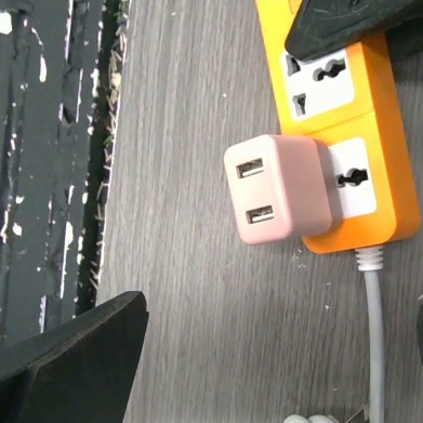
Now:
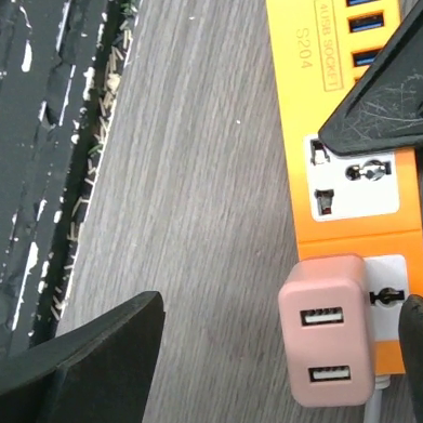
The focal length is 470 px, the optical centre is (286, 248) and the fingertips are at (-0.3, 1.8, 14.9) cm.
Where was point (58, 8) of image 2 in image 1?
[63, 24]
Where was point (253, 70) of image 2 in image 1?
[231, 49]
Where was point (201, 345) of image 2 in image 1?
[219, 290]
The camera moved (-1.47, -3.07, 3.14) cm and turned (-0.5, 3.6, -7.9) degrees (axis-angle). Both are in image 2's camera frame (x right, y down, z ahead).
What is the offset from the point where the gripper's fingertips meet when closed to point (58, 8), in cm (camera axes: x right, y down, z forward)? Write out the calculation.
Same point in image 1: (63, 24)
Lens distortion: small
Without the rotation = (63, 24) rotated by (0.5, -3.6, 7.9) degrees = (60, -20)
Shift in y = -20 - 8 = -28 px
Pixels from centre = -20 - 248 = -268 px
Depth = (focal length * move down - pixels from centre * move ahead) / shift = (470 * (-3.07) - (-268) * 3.14) / (-28) = (-1442.9 - (-841.52)) / (-28) = -601.38 / (-28) = 21.5 cm
Right of the camera ~ -10.5 cm
Down from the camera ~ -11.2 cm
Offset = (right, down, depth) - fingertips = (-10.5, -11.2, 21.5) - (-0.3, 1.8, 14.9) = (-10.2, -13.0, 6.6) cm
Would closing now pinch that exact spot? no
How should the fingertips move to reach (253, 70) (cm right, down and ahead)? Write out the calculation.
Same point in image 1: (231, 49)
Lens distortion: small
Without the rotation = (231, 49) rotated by (0.5, -3.6, 7.9) degrees = (229, 35)
Shift in y = 35 - 70 = -35 px
Pixels from centre = 35 - 248 = -213 px
Depth = (focal length * move down - pixels from centre * move ahead) / shift = (470 * (-3.07) - (-213) * 3.14) / (-35) = (-1442.9 - (-668.82)) / (-35) = -774.08 / (-35) = 22.1 cm
Right of the camera = (x - centre x) * depth / focal length = (253 - 286) * 22.1 / 470 = -1.6 cm
Down from the camera = (y - centre y) * depth / focal length = (70 - 248) * 22.1 / 470 = -8.4 cm
Offset = (right, down, depth) - fingertips = (-1.6, -8.4, 22.1) - (-0.3, 1.8, 14.9) = (-1.3, -10.2, 7.2) cm
Would closing now pinch that exact spot? no
